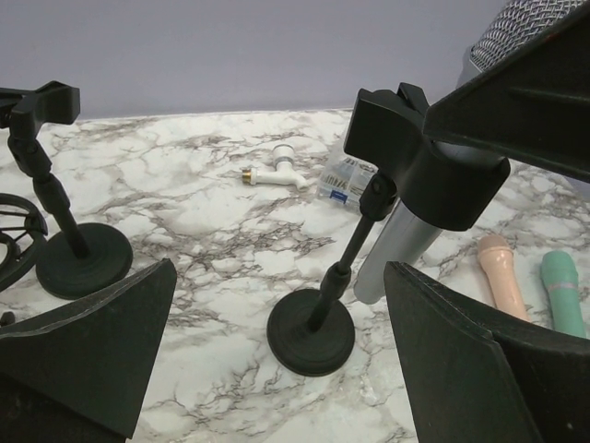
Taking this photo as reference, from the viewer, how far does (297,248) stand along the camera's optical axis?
529 millimetres

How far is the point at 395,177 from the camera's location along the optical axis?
21.9 centimetres

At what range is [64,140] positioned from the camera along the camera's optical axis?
0.590 meters

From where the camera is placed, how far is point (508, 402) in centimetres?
6.5

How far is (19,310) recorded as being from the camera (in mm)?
412

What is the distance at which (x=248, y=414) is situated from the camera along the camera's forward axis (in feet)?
1.261

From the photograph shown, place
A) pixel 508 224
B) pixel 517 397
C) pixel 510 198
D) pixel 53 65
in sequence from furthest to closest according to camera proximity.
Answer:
pixel 510 198 → pixel 508 224 → pixel 53 65 → pixel 517 397

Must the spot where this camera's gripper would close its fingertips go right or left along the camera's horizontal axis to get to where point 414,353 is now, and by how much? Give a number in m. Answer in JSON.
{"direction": "right", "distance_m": 0.043}

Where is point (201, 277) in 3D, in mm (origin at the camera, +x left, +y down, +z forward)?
(127, 68, 476)

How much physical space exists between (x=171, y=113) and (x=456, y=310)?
27.18 inches

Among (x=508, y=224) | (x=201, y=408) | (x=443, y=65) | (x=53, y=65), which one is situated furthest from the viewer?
(x=443, y=65)

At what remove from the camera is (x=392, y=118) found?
204mm

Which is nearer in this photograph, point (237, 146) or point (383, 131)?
point (383, 131)

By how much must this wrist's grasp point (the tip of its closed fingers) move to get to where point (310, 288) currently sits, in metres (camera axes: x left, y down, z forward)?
(-0.023, 0.064, 0.330)

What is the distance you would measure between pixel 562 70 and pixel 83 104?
27.40 inches

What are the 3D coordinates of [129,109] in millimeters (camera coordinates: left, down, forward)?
(304, -211, 649)

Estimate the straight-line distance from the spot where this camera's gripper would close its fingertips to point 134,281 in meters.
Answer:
0.057

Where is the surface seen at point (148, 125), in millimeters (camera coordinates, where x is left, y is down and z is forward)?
(267, -179, 644)

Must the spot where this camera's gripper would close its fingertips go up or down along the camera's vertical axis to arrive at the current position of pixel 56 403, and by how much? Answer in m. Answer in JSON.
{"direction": "down", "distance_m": 0.018}

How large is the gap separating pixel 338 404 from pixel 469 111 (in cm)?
35.9

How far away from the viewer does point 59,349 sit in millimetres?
75

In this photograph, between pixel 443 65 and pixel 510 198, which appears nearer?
pixel 510 198

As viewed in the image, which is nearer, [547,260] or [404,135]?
[404,135]

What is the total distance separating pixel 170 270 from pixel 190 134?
0.554 m

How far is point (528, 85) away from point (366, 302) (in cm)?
20.8

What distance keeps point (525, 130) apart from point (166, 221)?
18.76 inches

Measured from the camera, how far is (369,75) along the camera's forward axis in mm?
746
